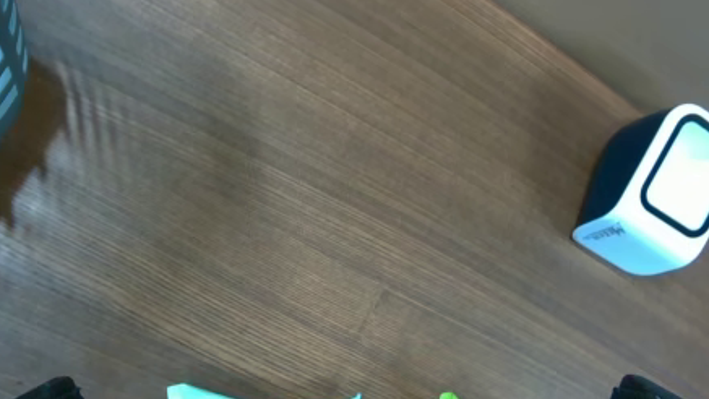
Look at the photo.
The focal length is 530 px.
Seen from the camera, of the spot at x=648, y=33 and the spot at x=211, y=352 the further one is the spot at x=648, y=33.
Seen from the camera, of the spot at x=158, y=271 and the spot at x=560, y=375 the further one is the spot at x=560, y=375.
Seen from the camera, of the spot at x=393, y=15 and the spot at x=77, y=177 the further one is the spot at x=393, y=15.
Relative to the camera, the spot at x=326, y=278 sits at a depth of three hundred seventy-nine millimetres.
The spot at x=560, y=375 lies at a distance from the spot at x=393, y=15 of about three hundred twenty-eight millimetres.
